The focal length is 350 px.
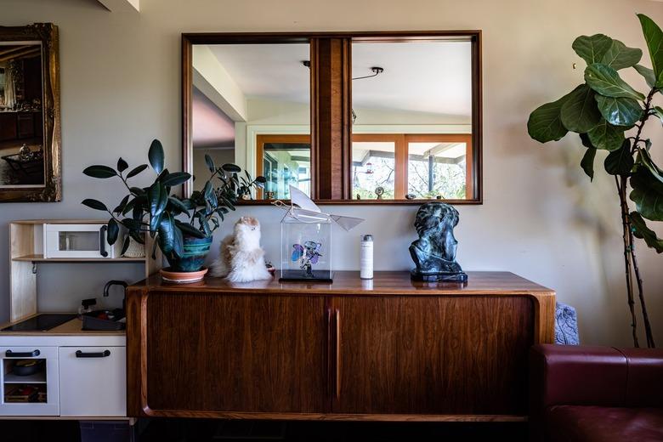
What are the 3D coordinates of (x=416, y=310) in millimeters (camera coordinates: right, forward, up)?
(400, 1618, -420)

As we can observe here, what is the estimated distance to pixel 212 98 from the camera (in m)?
2.07

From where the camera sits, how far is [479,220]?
2061 mm

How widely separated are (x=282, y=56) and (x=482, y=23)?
119cm

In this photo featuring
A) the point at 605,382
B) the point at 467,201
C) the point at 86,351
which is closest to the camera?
the point at 605,382

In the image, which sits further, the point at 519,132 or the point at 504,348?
the point at 519,132

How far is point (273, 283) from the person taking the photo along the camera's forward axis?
5.64ft

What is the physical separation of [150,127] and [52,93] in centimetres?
61

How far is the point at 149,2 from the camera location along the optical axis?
2.07 meters

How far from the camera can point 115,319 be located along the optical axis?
1.89 meters

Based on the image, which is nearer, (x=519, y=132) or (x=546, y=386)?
(x=546, y=386)

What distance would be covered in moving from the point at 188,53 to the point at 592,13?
2401 mm

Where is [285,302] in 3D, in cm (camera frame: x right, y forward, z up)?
(-22, 163, -38)

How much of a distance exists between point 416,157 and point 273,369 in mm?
1402

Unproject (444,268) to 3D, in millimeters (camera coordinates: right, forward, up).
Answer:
(595, 1814, -248)

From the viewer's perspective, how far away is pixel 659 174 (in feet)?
5.31

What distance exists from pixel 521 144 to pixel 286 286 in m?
1.58

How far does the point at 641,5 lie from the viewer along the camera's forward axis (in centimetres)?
205

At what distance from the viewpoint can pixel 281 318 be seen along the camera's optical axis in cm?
163

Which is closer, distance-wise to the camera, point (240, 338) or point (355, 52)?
point (240, 338)

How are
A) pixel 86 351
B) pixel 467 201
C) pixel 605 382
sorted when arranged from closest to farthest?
pixel 605 382, pixel 86 351, pixel 467 201

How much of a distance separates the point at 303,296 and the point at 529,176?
4.94 ft

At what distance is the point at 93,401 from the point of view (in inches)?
66.8
